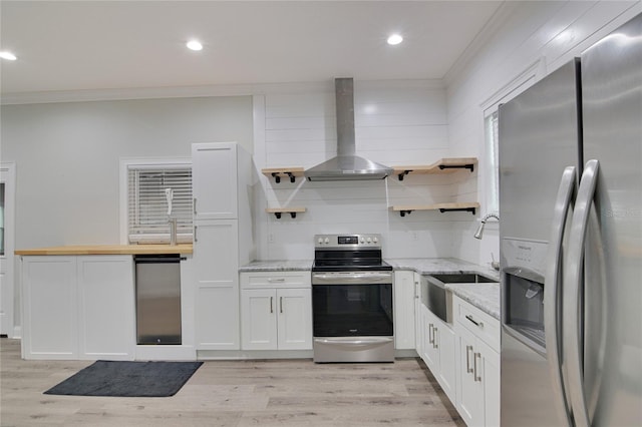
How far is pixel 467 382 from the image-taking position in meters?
1.81

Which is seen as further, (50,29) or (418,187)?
(418,187)

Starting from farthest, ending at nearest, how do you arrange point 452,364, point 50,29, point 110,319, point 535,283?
point 110,319 > point 50,29 > point 452,364 > point 535,283

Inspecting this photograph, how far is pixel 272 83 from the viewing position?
11.9ft

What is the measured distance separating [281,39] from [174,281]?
255cm

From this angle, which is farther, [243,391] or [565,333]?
[243,391]

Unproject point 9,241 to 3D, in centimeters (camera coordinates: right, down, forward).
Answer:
(-387, 34, 383)

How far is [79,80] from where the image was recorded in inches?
136

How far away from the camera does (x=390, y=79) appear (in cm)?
360

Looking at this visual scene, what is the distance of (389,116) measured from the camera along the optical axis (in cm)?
366

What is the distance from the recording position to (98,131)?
3.78m

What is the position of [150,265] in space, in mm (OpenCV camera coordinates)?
(-1748, 531, 3174)

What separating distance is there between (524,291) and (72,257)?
385 centimetres

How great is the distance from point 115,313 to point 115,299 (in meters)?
0.14

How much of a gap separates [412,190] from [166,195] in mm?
2969

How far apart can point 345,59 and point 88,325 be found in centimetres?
374

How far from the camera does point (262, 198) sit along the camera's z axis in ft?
12.1

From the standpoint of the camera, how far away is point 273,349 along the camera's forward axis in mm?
3061

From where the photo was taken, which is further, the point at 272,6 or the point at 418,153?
the point at 418,153

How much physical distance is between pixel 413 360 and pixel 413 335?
0.27m

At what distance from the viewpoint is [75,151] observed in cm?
381

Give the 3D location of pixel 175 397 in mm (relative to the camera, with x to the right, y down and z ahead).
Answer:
(-1166, 1471, 2467)

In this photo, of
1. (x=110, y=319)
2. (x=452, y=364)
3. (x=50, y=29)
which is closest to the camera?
(x=452, y=364)
